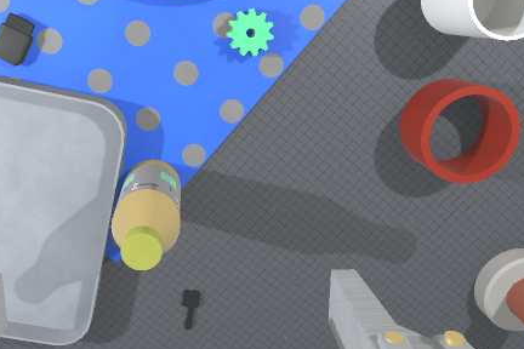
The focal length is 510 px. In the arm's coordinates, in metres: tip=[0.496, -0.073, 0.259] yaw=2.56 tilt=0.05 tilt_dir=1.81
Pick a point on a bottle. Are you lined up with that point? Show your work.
Bottle: at (147, 213)
Where the gripper would land: (178, 108)
Error right in the image: about -0.023 m
Error up in the image: about -0.059 m
Image right, in the arm's axes = (cos(yaw), sin(yaw)) = (cos(2.56), sin(2.56)) = (-0.836, 0.549)
Image up, in the arm's axes = (-sin(yaw), cos(yaw)) = (-0.549, -0.836)
Move = error right * image right + error up * image up = -0.023 * (-0.836, 0.549) + (-0.059) * (-0.549, -0.836) = (0.052, 0.037) m
Target = tip + move = (0.496, -0.073) + (0.052, 0.037) = (0.548, -0.036) m
Distance to move = sqrt(0.052^2 + 0.037^2) = 0.064 m
Lined up (within 0.02 m)? 0.064 >= 0.02, so no
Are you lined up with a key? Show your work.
Key: at (191, 304)
Where the gripper would land: (178, 108)
Error right in the image: about 0.010 m
Error up in the image: about -0.214 m
Image right, in the arm's axes = (cos(yaw), sin(yaw)) = (cos(2.56), sin(2.56)) = (-0.836, 0.549)
Image up, in the arm's axes = (-sin(yaw), cos(yaw)) = (-0.549, -0.836)
Move = error right * image right + error up * image up = 0.010 * (-0.836, 0.549) + (-0.214) * (-0.549, -0.836) = (0.109, 0.184) m
Target = tip + move = (0.496, -0.073) + (0.109, 0.184) = (0.605, 0.111) m
Distance to move = sqrt(0.109^2 + 0.184^2) = 0.214 m
Lined up (within 0.02 m)? 0.214 >= 0.02, so no
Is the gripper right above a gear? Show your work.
Gear: at (257, 33)
Where the gripper would land: (178, 108)
Error right in the image: about 0.073 m
Error up in the image: about 0.071 m
Image right, in the arm's axes = (cos(yaw), sin(yaw)) = (cos(2.56), sin(2.56)) = (-0.836, 0.549)
Image up, in the arm's axes = (-sin(yaw), cos(yaw)) = (-0.549, -0.836)
Move = error right * image right + error up * image up = 0.073 * (-0.836, 0.549) + 0.071 * (-0.549, -0.836) = (-0.100, -0.019) m
Target = tip + move = (0.496, -0.073) + (-0.100, -0.019) = (0.396, -0.092) m
Distance to move = sqrt((-0.100)^2 + (-0.019)^2) = 0.102 m
Lined up (within 0.02 m)? 0.102 >= 0.02, so no
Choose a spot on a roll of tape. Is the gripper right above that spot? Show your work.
Roll of tape: at (488, 139)
Where the gripper would land: (178, 108)
Error right in the image: about 0.300 m
Error up in the image: about -0.032 m
Image right, in the arm's axes = (cos(yaw), sin(yaw)) = (cos(2.56), sin(2.56)) = (-0.836, 0.549)
Image up, in the arm's axes = (-sin(yaw), cos(yaw)) = (-0.549, -0.836)
Move = error right * image right + error up * image up = 0.300 * (-0.836, 0.549) + (-0.032) * (-0.549, -0.836) = (-0.233, 0.191) m
Target = tip + move = (0.496, -0.073) + (-0.233, 0.191) = (0.263, 0.118) m
Distance to move = sqrt((-0.233)^2 + 0.191^2) = 0.301 m
Lined up (within 0.02 m)? 0.301 >= 0.02, so no
